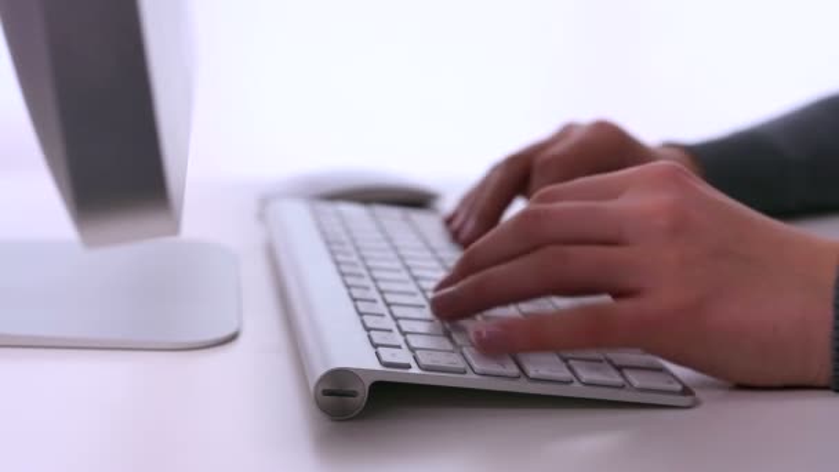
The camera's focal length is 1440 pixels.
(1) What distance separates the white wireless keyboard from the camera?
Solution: approximately 48.9 cm
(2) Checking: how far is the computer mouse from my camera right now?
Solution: approximately 79.6 cm
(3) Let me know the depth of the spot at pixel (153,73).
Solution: approximately 38.0 cm
